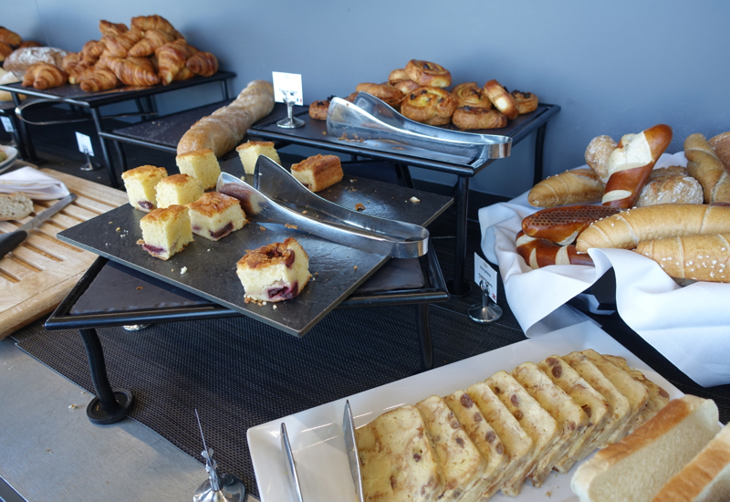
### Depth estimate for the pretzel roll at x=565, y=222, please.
77.0 cm

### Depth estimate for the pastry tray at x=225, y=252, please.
64.9 cm

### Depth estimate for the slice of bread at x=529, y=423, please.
52.0 cm

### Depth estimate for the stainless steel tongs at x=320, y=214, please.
70.9 cm

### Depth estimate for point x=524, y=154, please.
113.7 cm

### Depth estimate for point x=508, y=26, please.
103.6 cm

